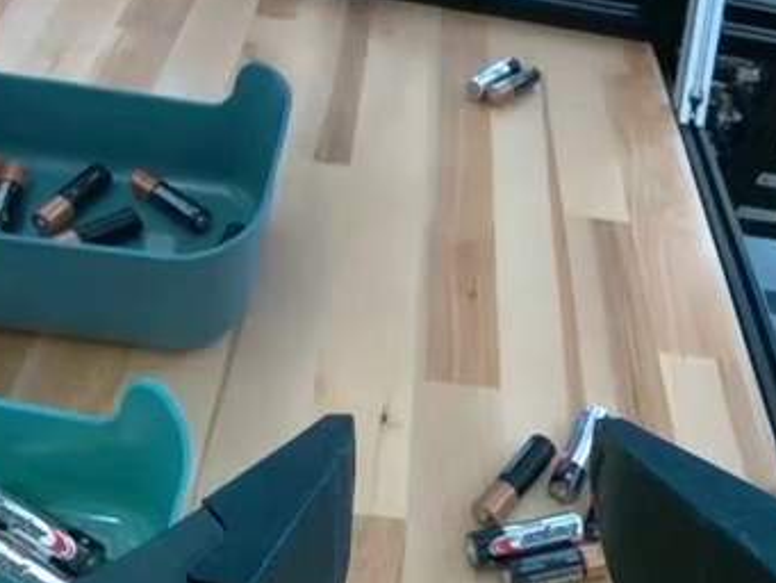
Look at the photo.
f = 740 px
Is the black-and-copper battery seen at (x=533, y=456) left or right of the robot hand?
Right
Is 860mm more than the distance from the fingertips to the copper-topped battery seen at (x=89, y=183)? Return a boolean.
True
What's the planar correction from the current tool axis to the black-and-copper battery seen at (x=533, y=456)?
Right 43mm, then down 110mm
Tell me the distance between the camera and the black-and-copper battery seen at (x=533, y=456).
Approximately 328mm
